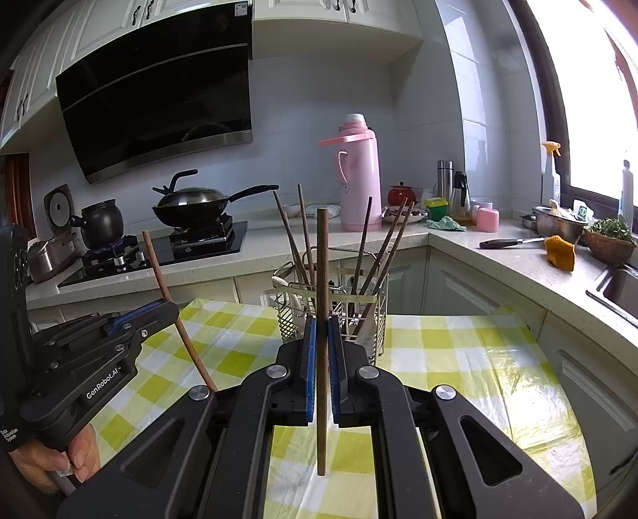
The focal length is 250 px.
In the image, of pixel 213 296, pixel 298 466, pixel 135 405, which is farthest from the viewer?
pixel 213 296

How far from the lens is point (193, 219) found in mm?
748

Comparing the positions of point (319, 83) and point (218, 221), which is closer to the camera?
point (218, 221)

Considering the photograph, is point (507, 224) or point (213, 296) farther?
point (507, 224)

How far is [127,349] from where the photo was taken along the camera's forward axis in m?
0.102

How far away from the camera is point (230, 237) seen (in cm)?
82.8

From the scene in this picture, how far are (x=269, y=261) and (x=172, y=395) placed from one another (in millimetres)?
397

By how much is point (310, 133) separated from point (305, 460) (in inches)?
48.07

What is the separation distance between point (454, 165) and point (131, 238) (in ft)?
4.496

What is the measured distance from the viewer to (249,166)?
1075 millimetres

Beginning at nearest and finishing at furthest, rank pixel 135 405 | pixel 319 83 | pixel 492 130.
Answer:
pixel 135 405 < pixel 492 130 < pixel 319 83

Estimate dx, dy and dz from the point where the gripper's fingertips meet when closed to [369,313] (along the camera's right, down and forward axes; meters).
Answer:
(0.067, 0.034, 0.208)

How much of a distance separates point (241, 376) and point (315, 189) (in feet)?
3.288

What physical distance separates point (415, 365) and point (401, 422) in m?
0.346

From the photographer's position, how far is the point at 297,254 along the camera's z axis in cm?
38.6

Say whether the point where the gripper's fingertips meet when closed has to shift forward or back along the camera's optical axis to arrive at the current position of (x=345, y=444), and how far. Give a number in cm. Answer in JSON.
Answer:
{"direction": "forward", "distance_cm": 10.7}

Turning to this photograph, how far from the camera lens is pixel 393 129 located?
45.46 inches

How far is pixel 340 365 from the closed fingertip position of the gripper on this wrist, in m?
0.050

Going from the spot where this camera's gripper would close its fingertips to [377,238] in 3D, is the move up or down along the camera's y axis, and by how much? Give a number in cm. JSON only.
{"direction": "up", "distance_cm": 10.5}

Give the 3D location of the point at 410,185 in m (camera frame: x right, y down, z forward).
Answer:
(0.448, -0.391, 1.137)

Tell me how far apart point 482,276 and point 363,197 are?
16.26 inches

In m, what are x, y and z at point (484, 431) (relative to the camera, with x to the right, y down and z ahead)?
(0.045, 0.047, 0.044)

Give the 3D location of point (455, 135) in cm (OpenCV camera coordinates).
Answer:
(51.7, -48.9, 74.6)

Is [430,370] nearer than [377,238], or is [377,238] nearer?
[430,370]

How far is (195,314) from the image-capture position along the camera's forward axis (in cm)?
54.3

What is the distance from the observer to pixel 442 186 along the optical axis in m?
0.818

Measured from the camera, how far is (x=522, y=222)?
73.4 centimetres
